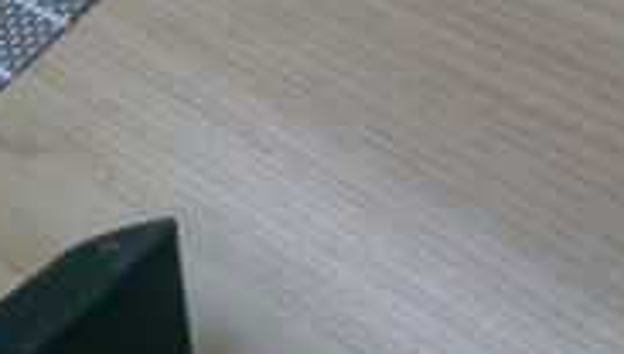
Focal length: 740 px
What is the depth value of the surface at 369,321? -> 4.0 in
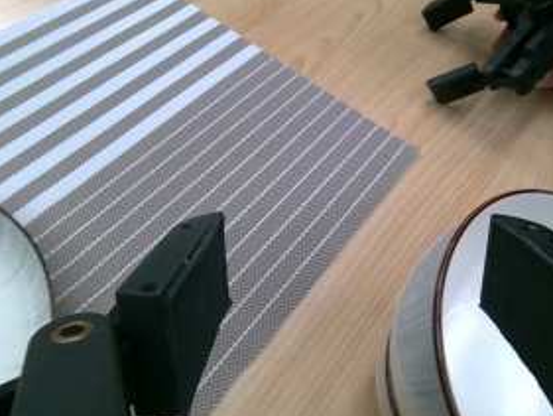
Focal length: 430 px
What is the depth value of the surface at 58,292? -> 9.5 in
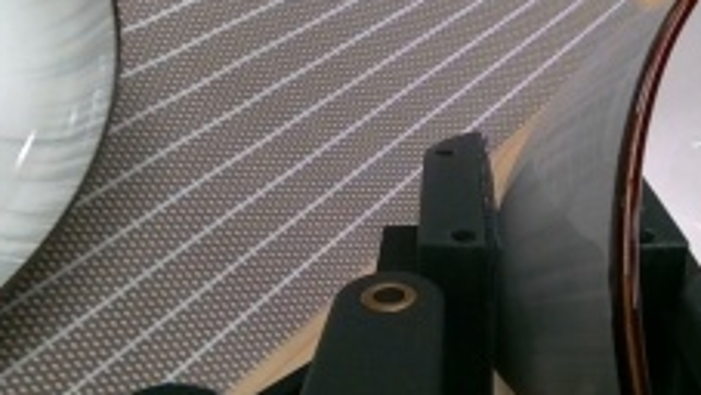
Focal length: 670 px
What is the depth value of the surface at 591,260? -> 2.8 in
